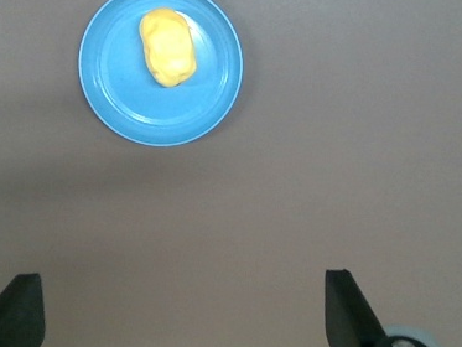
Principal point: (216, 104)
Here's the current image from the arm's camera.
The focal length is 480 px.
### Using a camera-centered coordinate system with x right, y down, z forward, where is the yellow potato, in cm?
-5.8, -8.4, 55.0

